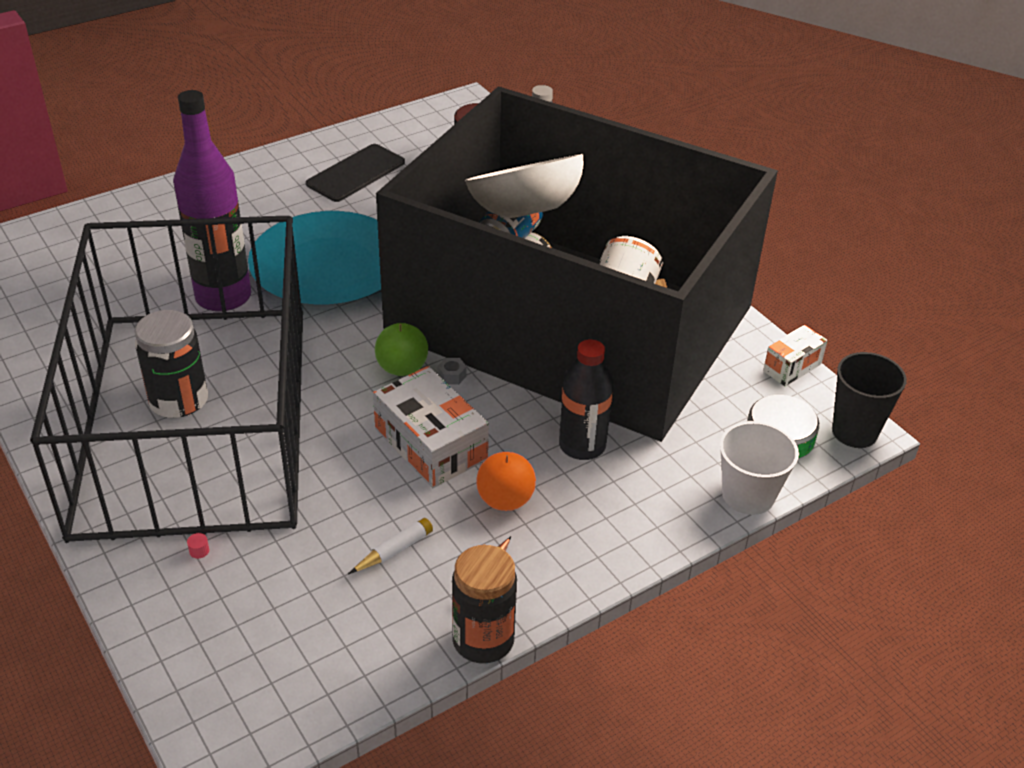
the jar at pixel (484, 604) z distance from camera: 1.20m
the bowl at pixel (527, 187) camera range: 1.53m
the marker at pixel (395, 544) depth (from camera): 1.36m
